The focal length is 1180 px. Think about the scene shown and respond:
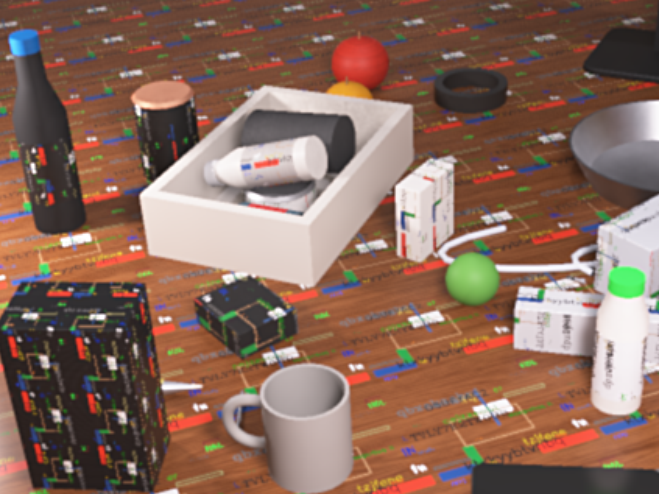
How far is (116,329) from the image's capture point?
889 mm

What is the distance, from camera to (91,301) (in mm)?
924

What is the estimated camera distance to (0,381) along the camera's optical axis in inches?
43.95

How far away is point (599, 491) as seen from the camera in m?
0.94

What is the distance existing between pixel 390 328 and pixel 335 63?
1.862 ft

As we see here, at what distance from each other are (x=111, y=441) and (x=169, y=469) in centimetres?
7.1

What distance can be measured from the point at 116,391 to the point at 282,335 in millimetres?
256

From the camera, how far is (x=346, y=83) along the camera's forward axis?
151.1 cm

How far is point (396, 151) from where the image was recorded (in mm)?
1393

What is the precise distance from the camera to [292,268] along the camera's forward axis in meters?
1.23

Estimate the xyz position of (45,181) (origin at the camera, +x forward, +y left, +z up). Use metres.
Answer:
(1.311, 0.317, 0.073)

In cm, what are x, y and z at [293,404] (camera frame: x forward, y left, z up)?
(100.0, 3.1, -13.4)

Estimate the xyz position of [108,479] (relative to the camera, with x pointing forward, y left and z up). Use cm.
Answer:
(97.1, 18.3, -19.2)

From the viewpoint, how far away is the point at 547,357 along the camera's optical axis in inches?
43.38

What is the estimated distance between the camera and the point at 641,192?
4.199ft

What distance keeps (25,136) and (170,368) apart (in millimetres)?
341
